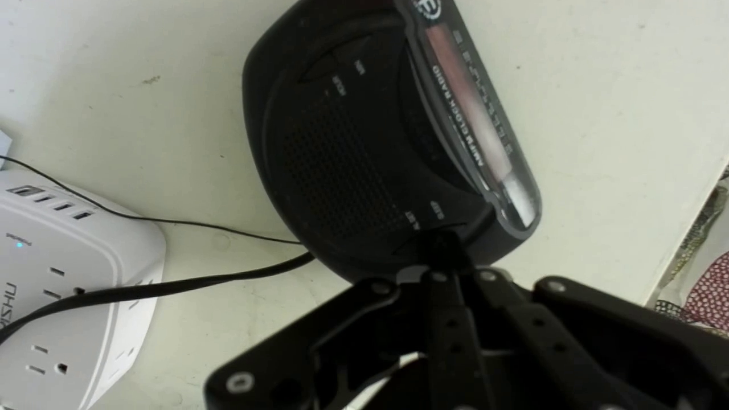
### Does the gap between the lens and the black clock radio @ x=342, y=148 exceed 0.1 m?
Yes.

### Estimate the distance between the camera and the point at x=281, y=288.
0.235 m, roughly.

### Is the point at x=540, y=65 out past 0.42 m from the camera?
No.

